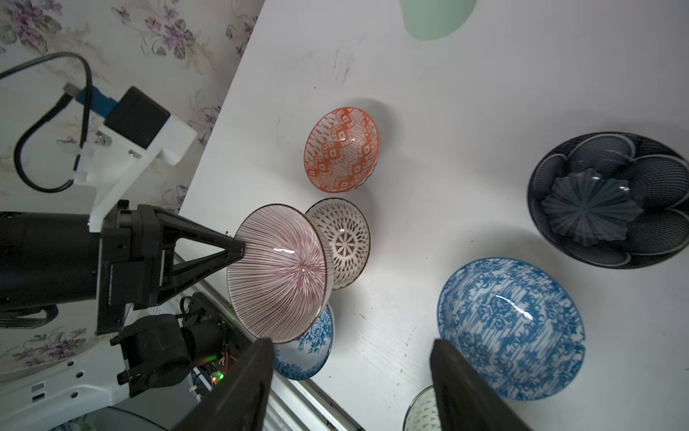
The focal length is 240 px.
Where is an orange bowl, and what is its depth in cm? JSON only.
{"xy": [341, 149], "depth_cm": 38.4}
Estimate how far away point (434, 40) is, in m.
0.363
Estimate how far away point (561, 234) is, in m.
0.243
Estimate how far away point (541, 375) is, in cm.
22.2
